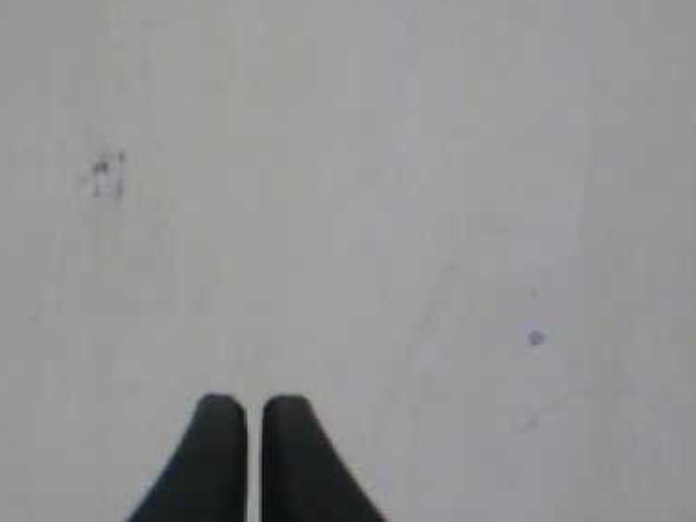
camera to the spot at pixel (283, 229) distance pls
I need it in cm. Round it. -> 23 centimetres, roughly.
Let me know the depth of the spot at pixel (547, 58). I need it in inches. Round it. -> It's roughly 10 inches from the lens.
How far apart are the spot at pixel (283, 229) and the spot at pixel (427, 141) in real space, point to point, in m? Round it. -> It comes to 0.05 metres.
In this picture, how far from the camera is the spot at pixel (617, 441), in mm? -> Roughly 275 millimetres.
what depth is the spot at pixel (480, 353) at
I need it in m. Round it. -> It's 0.26 metres away.
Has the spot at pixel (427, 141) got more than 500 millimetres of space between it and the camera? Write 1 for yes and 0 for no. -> 0
